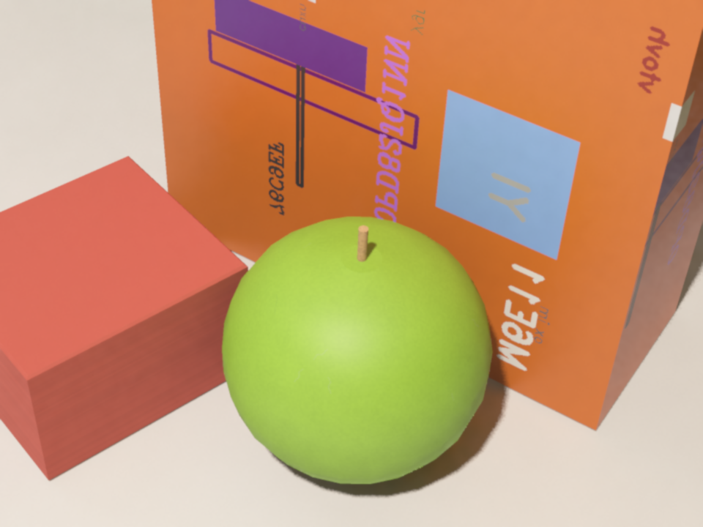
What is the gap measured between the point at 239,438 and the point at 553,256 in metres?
0.104

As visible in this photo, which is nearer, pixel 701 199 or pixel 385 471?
pixel 385 471

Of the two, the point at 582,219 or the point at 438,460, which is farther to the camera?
the point at 438,460

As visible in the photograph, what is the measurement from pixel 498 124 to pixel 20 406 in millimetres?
148

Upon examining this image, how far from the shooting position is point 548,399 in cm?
37.3

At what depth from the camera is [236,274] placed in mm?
352

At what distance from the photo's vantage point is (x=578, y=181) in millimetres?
319

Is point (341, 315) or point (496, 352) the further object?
point (496, 352)

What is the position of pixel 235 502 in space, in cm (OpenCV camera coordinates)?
(-3.2, 6.6, 34.7)

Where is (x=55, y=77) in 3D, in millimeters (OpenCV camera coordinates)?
(-116, -73, 490)

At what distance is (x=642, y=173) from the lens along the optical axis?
1.004ft

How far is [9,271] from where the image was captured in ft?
1.142

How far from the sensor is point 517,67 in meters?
0.309

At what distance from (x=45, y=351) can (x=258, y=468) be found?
0.070 metres

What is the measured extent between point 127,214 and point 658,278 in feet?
0.505

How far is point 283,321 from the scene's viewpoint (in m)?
0.315

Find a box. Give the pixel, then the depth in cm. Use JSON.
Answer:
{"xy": [106, 312], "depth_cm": 33.8}

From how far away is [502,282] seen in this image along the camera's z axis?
1.167ft
